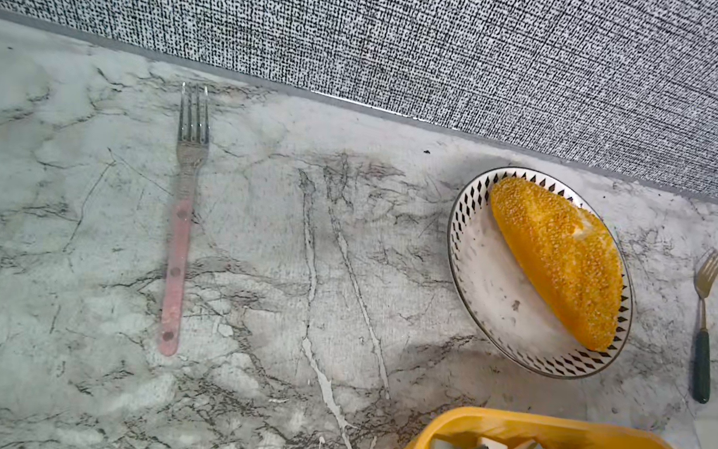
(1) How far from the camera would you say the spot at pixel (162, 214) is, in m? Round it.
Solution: Estimated at 0.32 m.
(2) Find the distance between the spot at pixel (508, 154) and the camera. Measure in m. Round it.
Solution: That's 0.45 m.
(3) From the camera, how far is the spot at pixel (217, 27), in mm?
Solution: Depth: 401 mm.
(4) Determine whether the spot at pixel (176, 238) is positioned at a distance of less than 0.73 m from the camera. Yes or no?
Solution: Yes.
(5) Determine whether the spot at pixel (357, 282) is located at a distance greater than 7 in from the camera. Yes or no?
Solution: Yes.
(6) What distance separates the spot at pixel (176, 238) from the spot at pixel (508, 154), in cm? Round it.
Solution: The distance is about 35 cm.
